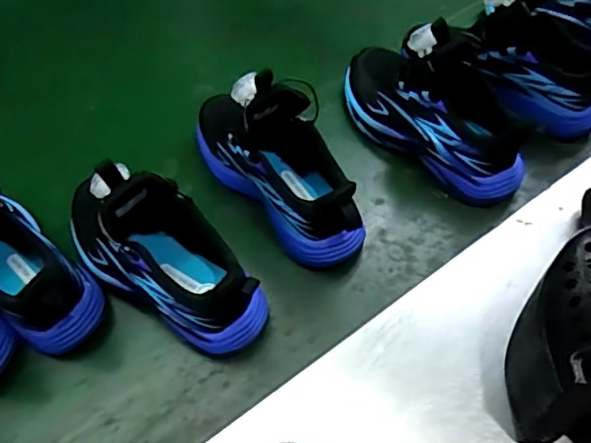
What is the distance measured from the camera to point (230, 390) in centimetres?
45.7

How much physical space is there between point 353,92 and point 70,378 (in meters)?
0.37

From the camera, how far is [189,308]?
17.11 inches

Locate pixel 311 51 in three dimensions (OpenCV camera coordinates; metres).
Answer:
(0.018, -0.193, 0.660)

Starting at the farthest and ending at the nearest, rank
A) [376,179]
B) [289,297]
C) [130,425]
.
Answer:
[376,179]
[289,297]
[130,425]

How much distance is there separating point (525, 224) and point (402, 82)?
0.17 meters

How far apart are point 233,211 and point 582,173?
0.32m

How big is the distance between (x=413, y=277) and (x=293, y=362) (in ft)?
0.42

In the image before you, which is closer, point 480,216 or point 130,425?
point 130,425

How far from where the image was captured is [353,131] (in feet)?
1.94

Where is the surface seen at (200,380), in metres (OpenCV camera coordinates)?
(-0.076, 0.127, 0.466)

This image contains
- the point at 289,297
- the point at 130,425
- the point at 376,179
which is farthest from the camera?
the point at 376,179

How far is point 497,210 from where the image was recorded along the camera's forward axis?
0.55 m

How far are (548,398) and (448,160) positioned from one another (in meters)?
0.23

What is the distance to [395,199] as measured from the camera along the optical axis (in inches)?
21.68

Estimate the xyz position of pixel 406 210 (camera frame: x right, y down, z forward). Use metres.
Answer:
(0.103, -0.010, 0.544)

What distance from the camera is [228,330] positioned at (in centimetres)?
44.6

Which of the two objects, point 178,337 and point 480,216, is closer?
point 178,337

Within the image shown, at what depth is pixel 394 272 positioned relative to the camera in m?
0.51

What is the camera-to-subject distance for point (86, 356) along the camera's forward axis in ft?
1.58

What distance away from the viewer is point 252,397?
44.5cm

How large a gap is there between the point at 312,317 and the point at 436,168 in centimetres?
18.0

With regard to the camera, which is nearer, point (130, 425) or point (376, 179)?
point (130, 425)
